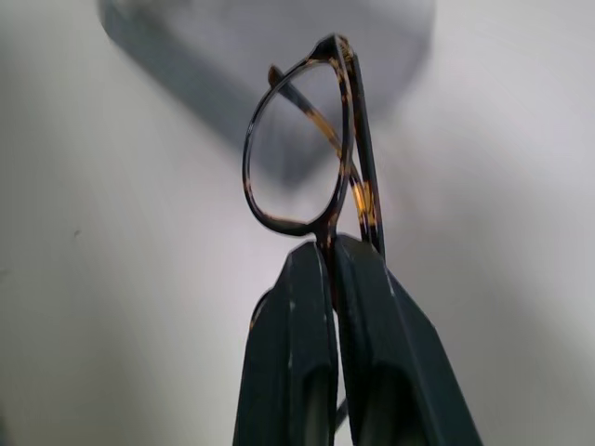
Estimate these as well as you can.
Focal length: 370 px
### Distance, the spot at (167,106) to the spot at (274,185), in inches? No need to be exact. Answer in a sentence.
In the real scene, the spot at (167,106) and the spot at (274,185) are separated by 4 inches, point to point.

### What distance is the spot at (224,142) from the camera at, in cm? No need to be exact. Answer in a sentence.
In camera coordinates, the spot at (224,142) has a depth of 20 centimetres.

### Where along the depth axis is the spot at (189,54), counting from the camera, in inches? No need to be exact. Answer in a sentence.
From the lens, the spot at (189,54) is about 9 inches away.

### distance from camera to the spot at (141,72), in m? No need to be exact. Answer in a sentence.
From where the picture was taken, the spot at (141,72) is about 0.23 metres away.

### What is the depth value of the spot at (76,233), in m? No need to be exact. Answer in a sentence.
From the viewpoint of this photo, the spot at (76,233) is 0.19 metres away.

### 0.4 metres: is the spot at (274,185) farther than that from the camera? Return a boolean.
False

